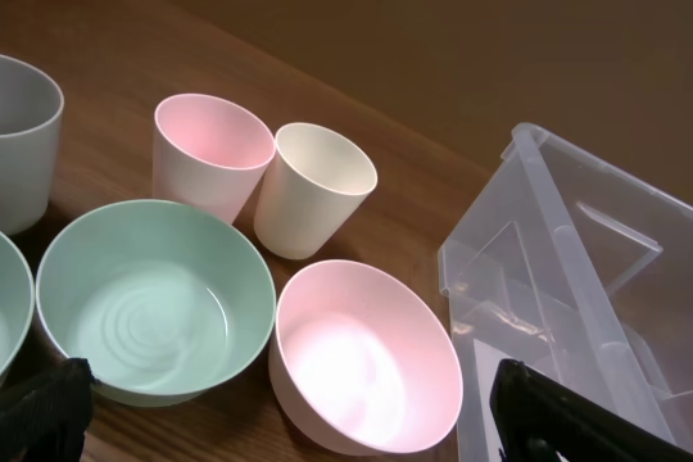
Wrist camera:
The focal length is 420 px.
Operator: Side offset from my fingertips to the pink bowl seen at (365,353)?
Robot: right by 0.048 metres
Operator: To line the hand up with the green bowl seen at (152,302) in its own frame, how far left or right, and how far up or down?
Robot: left by 0.087 metres, down by 0.077 metres
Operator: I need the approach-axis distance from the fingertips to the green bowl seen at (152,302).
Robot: 0.136 metres
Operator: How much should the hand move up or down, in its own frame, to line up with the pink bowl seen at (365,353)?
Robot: down by 0.127 metres
